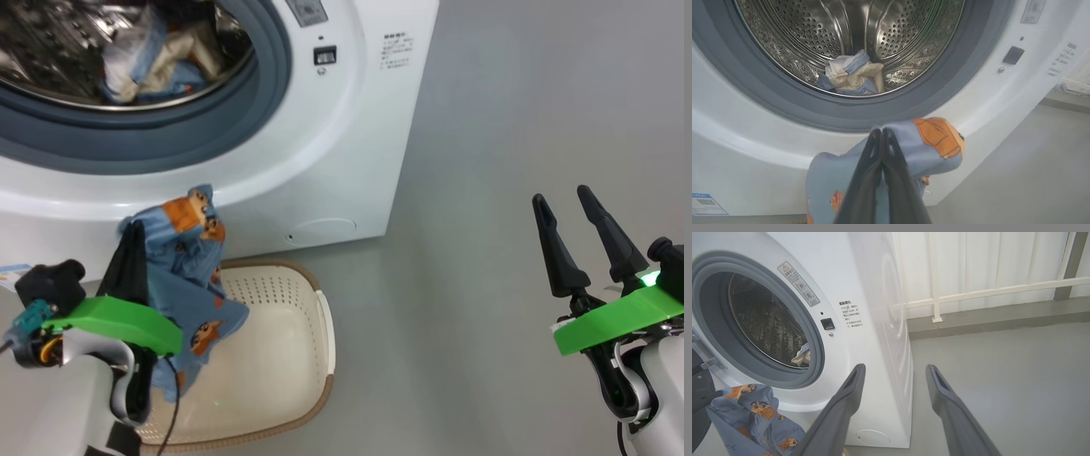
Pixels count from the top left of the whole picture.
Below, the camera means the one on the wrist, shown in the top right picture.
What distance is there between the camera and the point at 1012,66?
249mm

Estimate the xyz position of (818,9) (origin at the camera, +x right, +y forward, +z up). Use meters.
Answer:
(-0.201, 0.470, 0.281)

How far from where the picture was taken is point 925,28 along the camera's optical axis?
21.61 inches

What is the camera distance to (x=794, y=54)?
1.602ft

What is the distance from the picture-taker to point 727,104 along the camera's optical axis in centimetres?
21.2

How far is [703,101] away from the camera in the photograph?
0.659 ft

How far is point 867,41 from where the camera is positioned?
1.765 ft

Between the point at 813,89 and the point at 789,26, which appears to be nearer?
the point at 813,89

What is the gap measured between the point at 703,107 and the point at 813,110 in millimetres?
134

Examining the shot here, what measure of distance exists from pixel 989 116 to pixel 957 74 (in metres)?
0.10

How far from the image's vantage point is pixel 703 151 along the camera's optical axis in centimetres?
23.3

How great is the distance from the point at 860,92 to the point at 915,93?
117mm

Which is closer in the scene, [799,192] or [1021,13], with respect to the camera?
[1021,13]

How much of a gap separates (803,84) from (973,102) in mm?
284

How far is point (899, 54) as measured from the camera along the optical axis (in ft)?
1.92

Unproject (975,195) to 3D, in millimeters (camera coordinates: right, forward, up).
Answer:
(303, 620, -301)

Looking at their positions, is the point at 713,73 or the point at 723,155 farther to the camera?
the point at 723,155
